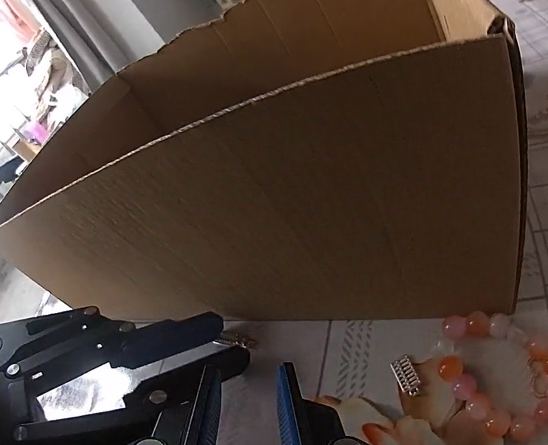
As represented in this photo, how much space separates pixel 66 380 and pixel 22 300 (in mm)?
1812

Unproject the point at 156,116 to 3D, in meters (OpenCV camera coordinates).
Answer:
(-0.115, -0.110, 0.354)

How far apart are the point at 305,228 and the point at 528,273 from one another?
0.096 metres

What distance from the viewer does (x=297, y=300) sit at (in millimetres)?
154

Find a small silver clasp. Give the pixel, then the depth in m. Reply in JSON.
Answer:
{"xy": [407, 375], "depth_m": 0.127}

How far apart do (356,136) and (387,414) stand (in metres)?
0.100

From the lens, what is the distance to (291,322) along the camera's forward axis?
0.562ft

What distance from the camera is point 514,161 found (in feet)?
0.244

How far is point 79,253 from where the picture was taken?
16.5 centimetres

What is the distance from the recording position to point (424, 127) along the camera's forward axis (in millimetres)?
76

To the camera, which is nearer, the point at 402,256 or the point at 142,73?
the point at 402,256

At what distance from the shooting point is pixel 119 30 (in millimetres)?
1557

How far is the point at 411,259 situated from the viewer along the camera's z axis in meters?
0.113

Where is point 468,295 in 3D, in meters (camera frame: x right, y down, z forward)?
(0.070, 0.024, 0.120)

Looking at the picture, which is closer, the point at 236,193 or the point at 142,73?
the point at 236,193

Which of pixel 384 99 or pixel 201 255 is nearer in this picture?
pixel 384 99

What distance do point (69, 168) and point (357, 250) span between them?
0.255 m

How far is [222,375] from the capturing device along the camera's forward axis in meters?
0.156

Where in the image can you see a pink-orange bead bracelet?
[509,374]
